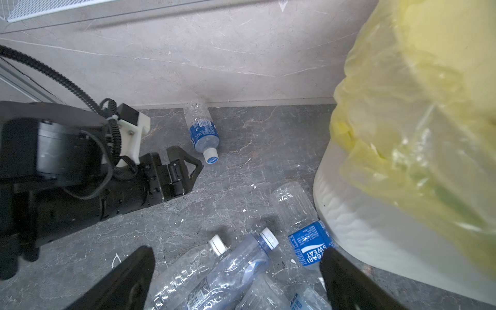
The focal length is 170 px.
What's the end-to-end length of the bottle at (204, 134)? 6.2 inches.
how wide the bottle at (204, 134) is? 2.4 inches.
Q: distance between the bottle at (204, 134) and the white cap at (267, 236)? 9.1 inches.
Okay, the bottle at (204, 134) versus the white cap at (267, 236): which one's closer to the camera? The white cap.
